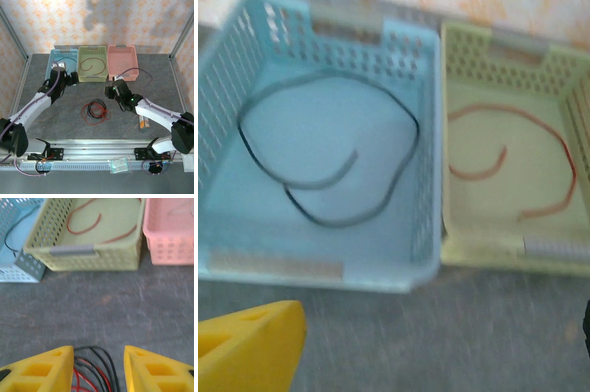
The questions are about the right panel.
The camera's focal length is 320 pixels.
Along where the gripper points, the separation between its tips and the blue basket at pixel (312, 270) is 3.6in.
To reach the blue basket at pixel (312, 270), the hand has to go left.
